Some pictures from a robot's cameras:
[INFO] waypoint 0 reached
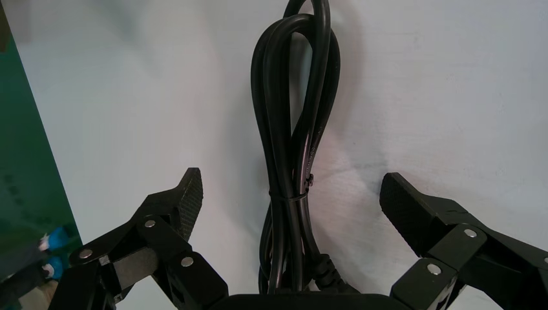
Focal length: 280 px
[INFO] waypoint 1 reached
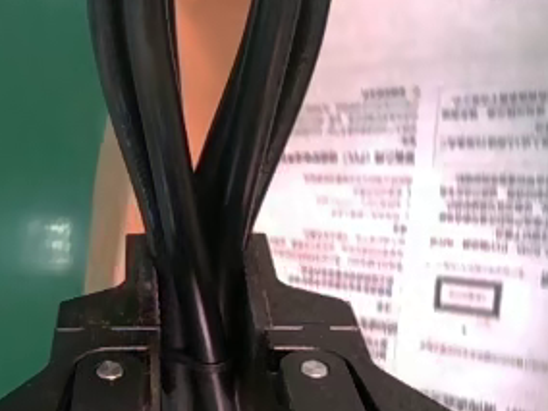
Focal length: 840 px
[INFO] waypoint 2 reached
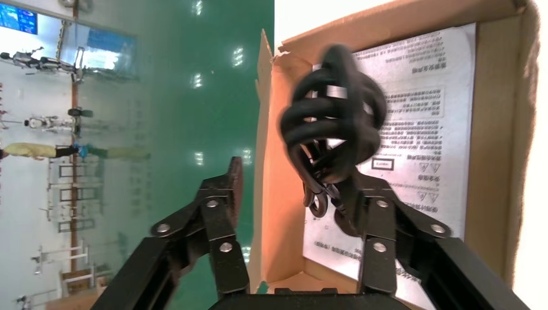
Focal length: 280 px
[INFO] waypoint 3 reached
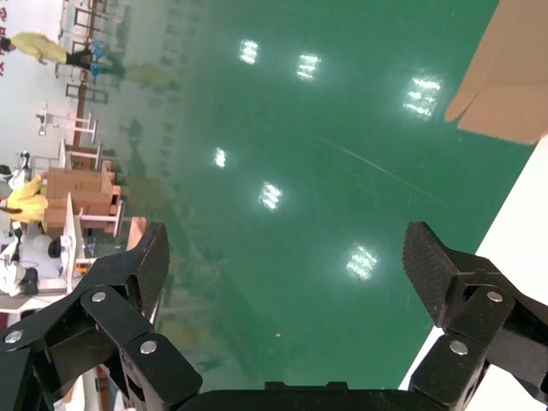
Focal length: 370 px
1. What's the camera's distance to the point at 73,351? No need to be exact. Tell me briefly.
Close to 97 millimeters.
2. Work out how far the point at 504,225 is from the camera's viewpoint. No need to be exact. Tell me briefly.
309 millimeters, roughly.
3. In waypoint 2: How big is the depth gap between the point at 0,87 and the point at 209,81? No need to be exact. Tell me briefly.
Looks like 3288 millimeters.
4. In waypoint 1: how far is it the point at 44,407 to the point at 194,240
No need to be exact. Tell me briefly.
roughly 44 millimeters
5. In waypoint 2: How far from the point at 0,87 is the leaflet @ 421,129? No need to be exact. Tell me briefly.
About 5279 millimeters.
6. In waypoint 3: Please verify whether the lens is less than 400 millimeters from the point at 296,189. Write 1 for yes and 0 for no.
0
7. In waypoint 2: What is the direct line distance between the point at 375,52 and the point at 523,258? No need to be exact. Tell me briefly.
Close to 173 millimeters.
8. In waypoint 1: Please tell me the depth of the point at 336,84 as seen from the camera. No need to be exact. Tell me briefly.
271 millimeters, roughly.
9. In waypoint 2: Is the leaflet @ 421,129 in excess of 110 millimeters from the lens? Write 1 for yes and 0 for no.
1
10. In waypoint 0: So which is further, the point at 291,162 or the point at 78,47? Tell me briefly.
The point at 78,47 is the more distant one.
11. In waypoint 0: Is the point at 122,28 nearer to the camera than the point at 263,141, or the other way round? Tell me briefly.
The point at 263,141 is nearer the lens.
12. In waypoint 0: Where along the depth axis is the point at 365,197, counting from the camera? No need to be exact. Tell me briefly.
It's roughly 164 millimeters from the lens.
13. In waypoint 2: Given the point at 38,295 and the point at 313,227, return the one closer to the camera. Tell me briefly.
That would be the point at 313,227.
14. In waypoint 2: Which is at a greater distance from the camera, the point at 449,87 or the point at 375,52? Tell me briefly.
My answer is the point at 375,52.
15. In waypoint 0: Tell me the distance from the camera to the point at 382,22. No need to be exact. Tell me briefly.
130 millimeters from the camera.
